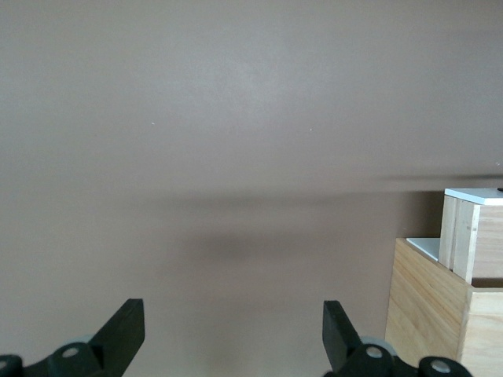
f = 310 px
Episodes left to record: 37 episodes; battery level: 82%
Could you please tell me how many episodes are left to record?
37 episodes
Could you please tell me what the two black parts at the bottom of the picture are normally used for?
Gripping and holding objects
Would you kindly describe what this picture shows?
Two black gripper fingers reach in from the bottom in front of a plain greyish-brown surface, with a stepped, light wooden structure with pale tops at the right edge.
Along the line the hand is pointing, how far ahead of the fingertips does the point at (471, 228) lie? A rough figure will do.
24 centimetres along the approach axis.
